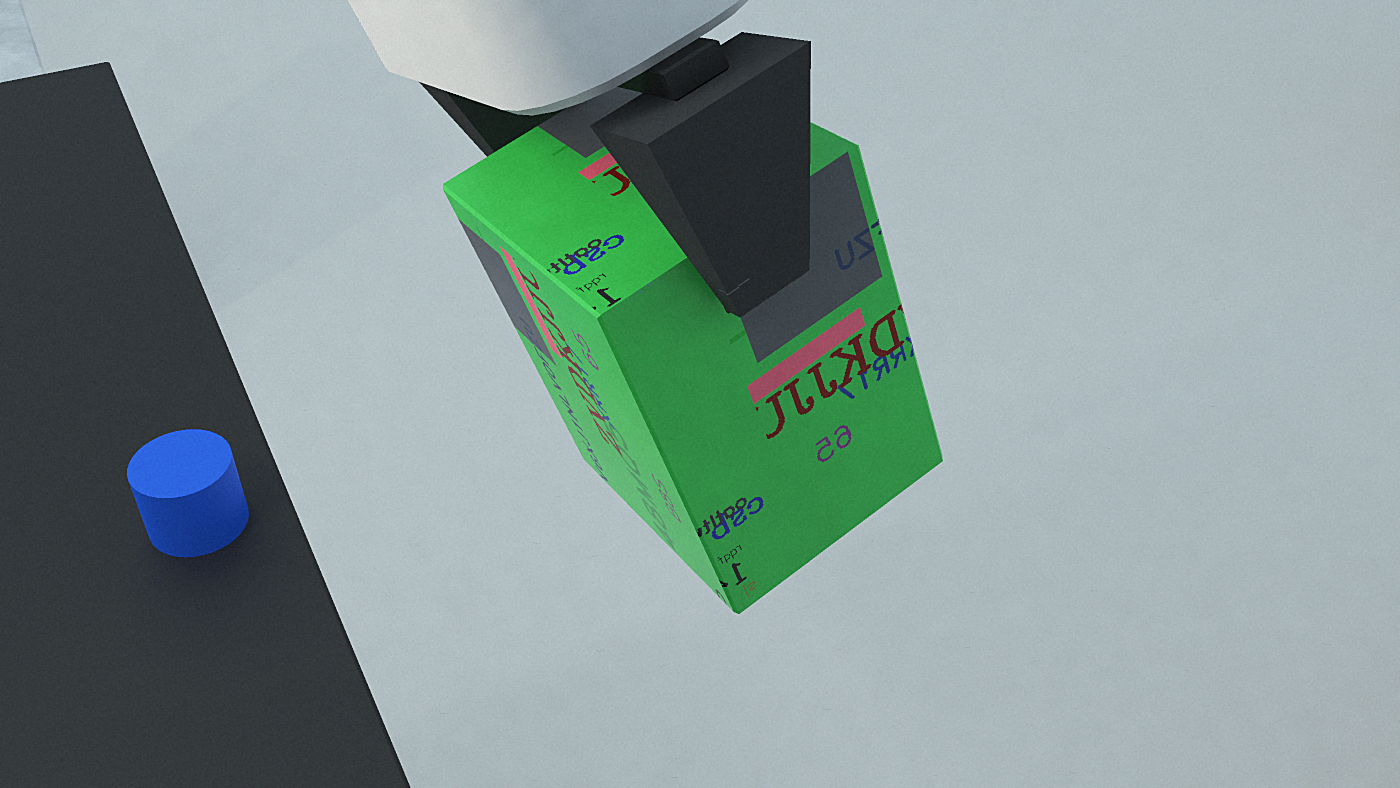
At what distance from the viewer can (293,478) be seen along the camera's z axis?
2050 mm

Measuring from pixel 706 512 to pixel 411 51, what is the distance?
0.383ft

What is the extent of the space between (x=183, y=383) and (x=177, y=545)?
13.6 centimetres

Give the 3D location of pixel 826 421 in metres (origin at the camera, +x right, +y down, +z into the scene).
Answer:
(0.029, 0.006, 0.305)

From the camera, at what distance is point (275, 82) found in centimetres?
302.1

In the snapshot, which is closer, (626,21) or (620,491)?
(626,21)

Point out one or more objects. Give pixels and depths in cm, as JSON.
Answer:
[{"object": "box", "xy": [695, 377], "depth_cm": 27.8}]

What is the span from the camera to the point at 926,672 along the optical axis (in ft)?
5.855

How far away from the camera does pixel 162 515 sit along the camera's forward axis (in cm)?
63.2

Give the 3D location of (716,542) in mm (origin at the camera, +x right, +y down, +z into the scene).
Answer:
(4, 34, 303)

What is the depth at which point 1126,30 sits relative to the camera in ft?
10.763

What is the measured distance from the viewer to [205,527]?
0.642 m

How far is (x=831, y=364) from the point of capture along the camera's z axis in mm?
297

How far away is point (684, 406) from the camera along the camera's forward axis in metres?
0.280

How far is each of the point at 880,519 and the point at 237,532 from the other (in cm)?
143.4

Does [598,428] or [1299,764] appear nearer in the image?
[598,428]

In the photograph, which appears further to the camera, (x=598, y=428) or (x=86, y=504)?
(x=86, y=504)

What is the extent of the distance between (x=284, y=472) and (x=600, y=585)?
54.6cm
